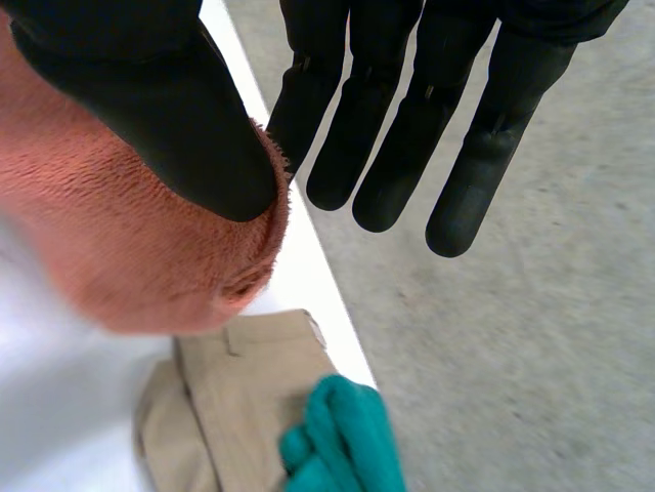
- the teal cloth @ (x=344, y=436) depth estimate (m): 0.304
- pixel (x=528, y=441) depth estimate (m): 0.618
- pixel (x=27, y=336) depth estimate (m): 0.304
- pixel (x=256, y=316) depth estimate (m): 0.459
- pixel (x=587, y=448) depth estimate (m): 0.579
- pixel (x=345, y=265) depth estimate (m): 0.738
